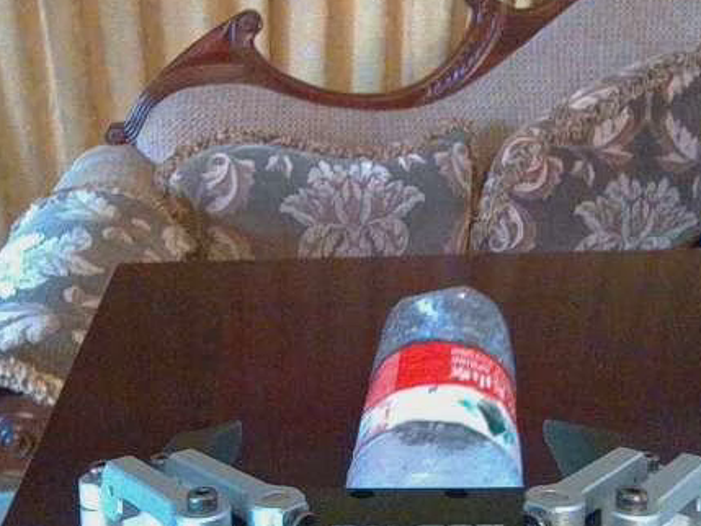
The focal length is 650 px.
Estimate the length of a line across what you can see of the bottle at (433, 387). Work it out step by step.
Real size ≈ 6.0 cm
Edges: (368, 387), (513, 387)
Size in the image = 513 − 368 = 145 px
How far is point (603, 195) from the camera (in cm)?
144.5
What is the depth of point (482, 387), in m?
0.25
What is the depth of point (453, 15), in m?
2.00
